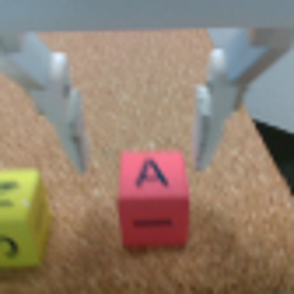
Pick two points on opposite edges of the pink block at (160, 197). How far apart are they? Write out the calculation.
Physical size: about 3.0 cm
Endpoints: (120, 197), (187, 197)
Apparent size = 187 - 120 = 67 px
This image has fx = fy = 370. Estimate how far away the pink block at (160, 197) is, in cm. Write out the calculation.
Depth = focal length * physical size / apparent size = 370 * 3.0 / 67 = 16.6 cm
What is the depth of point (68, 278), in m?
0.17
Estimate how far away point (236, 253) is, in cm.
18.1
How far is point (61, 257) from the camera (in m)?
0.18
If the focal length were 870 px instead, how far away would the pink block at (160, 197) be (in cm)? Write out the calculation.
Depth = focal length * physical size / apparent size = 870 * 3.0 / 67 = 39.0 cm
